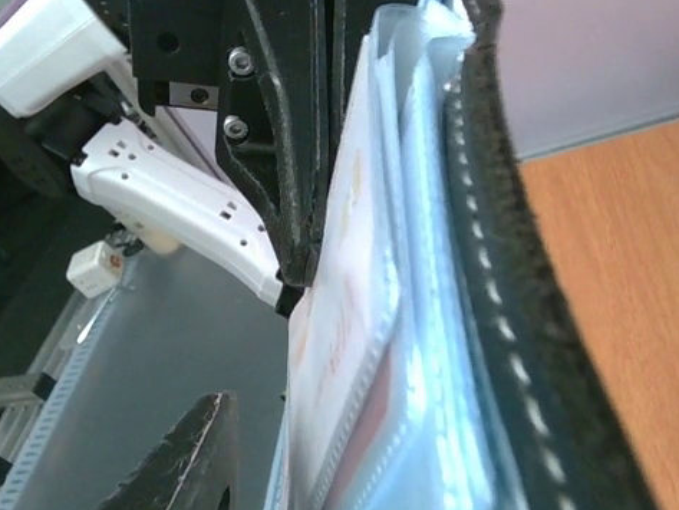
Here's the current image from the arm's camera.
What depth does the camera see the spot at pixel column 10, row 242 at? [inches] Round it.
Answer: 138 in.
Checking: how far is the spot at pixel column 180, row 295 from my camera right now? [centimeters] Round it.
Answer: 75 cm.
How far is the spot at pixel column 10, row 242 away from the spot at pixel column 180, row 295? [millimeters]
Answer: 3351 mm.
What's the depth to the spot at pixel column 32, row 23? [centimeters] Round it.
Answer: 31 cm.
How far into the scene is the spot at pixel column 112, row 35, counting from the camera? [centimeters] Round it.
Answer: 29 cm.
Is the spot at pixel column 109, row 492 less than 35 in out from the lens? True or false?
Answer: True.
